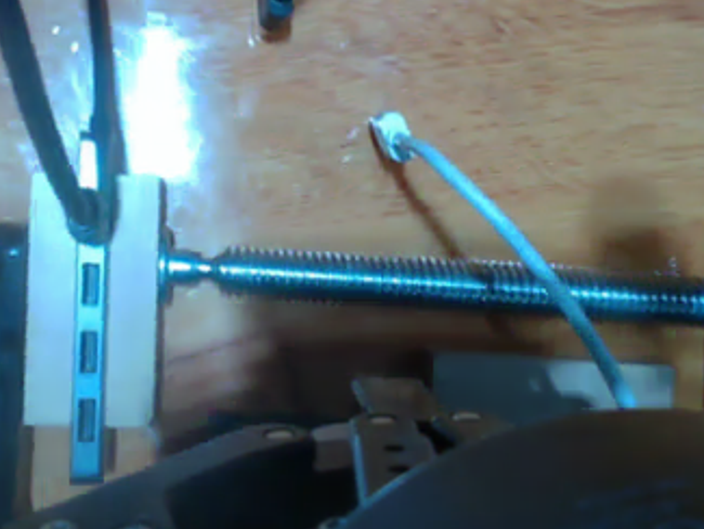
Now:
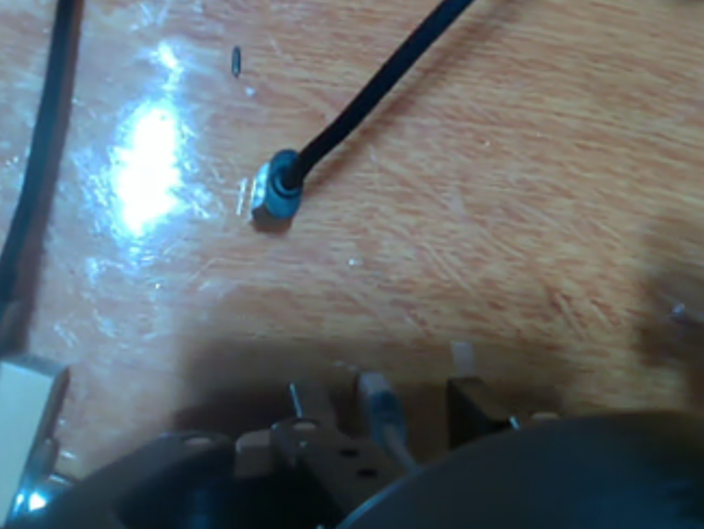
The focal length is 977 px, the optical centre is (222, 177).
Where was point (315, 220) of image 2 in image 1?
[307, 21]
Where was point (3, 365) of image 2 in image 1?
[121, 179]
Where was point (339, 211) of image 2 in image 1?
[323, 10]
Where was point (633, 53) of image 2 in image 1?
out of view
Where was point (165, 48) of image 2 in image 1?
out of view
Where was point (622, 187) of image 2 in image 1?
out of view
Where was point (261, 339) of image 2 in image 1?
[294, 118]
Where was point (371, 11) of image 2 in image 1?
out of view
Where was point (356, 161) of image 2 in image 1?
out of view
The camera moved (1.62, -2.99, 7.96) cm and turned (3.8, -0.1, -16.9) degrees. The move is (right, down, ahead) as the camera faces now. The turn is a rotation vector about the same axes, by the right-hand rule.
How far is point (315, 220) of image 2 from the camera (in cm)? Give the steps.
Same point in image 1: (307, 21)
Lens distortion: small
With the camera's turn undone = (307, 21) rotated by (-3.8, 0.1, 16.9) degrees = (340, 117)
Disparity in y = 117 - 220 = -103 px
Pixels from centre = 117 - 177 = -60 px
Depth = (focal length × move down - pixels from centre × move ahead) / disparity = (977 × (-2.99) - (-60) × 7.96) / (-103) = (-2921.23 - (-477.6)) / (-103) = -2443.63 / (-103) = 23.7 cm
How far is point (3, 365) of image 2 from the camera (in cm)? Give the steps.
Same point in image 1: (121, 179)
Lens distortion: small
With the camera's turn undone = (121, 179) rotated by (-3.8, 0.1, 16.9) degrees = (117, 214)
Disparity in y = 214 - 365 = -151 px
Pixels from centre = 214 - 177 = 37 px
Depth = (focal length × move down - pixels from centre × move ahead) / disparity = (977 × (-2.99) - 37 × 7.96) / (-151) = (-2921.23 - 294.52) / (-151) = -3215.75 / (-151) = 21.3 cm
